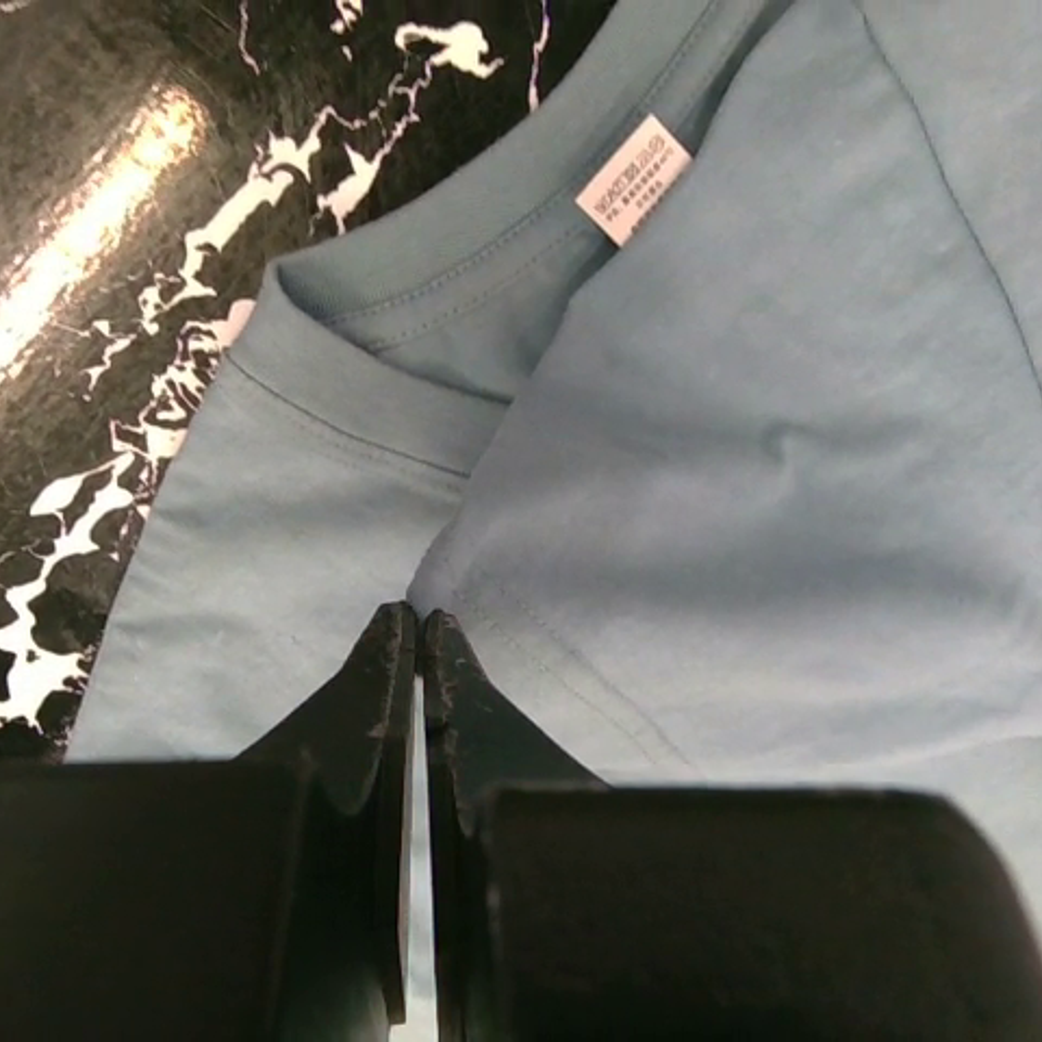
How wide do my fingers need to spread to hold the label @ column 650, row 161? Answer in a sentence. The estimated width of the label @ column 650, row 161 is 1.5 centimeters.
